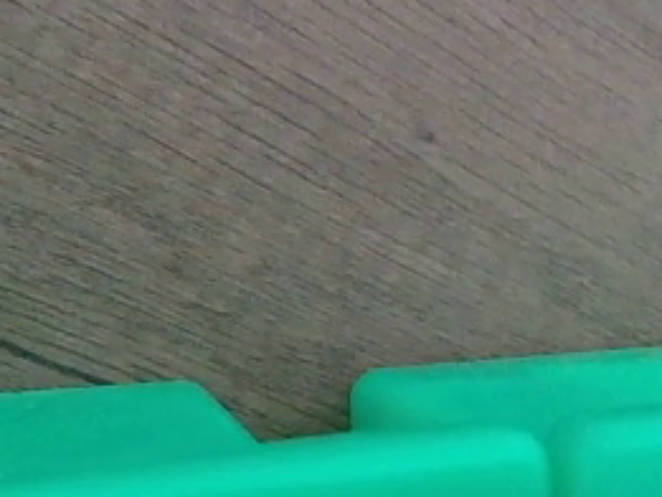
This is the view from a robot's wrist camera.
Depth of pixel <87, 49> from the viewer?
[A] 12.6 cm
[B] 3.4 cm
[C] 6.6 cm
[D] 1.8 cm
[A] 12.6 cm
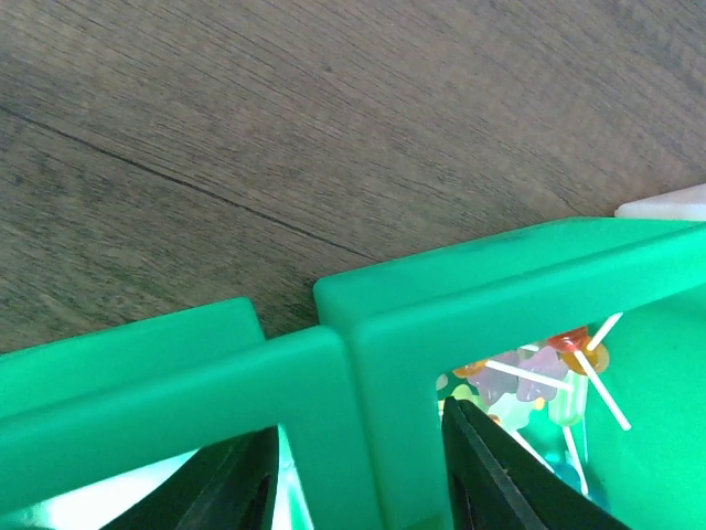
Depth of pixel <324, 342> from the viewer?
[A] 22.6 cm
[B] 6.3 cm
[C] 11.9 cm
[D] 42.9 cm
[B] 6.3 cm
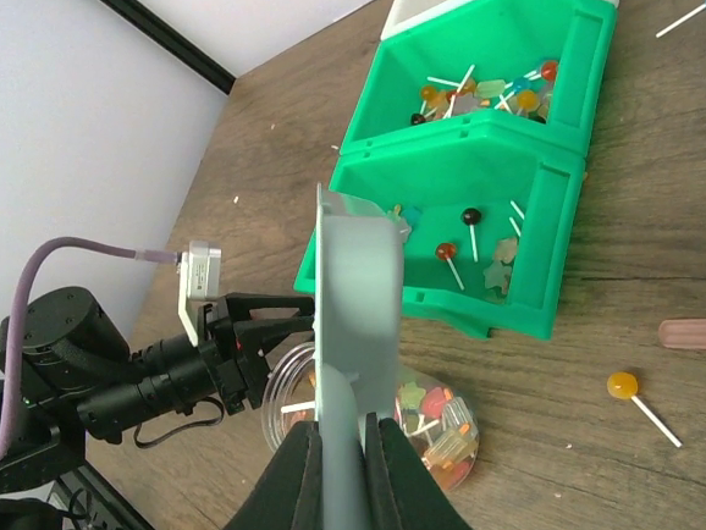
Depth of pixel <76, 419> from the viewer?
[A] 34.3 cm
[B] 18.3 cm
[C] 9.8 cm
[A] 34.3 cm
